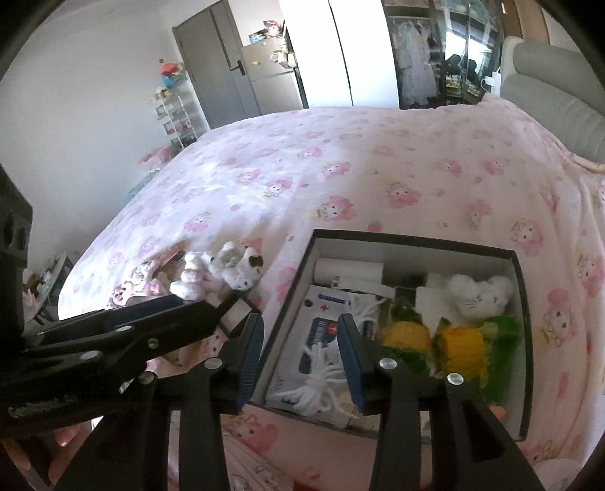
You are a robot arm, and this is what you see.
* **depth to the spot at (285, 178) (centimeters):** 62
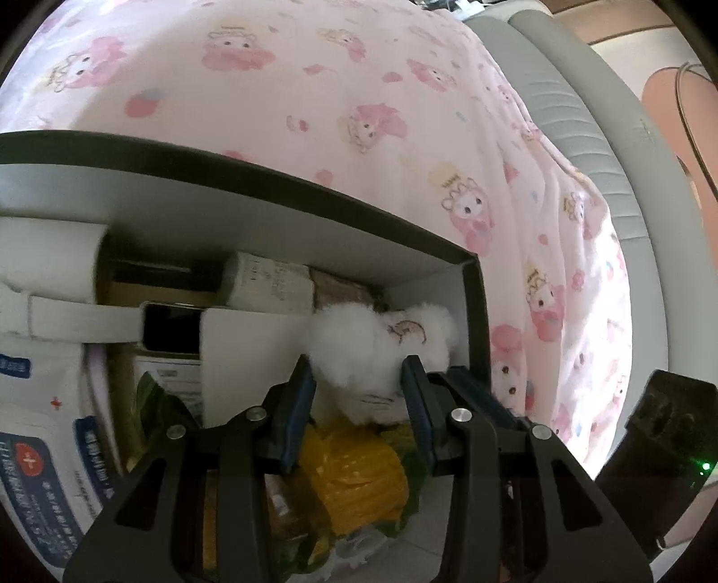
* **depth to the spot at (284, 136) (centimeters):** 20
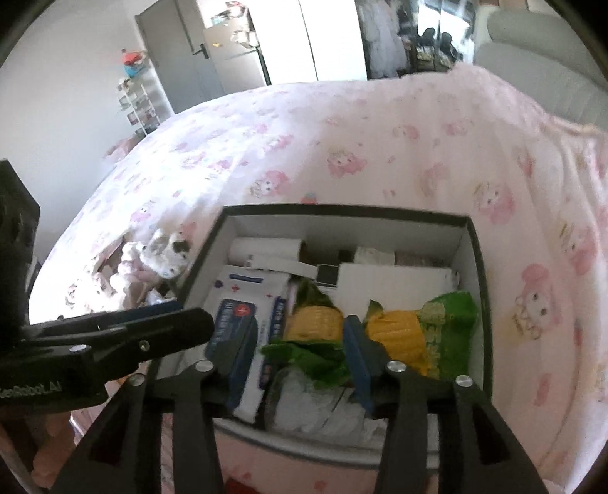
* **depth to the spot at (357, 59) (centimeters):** 132
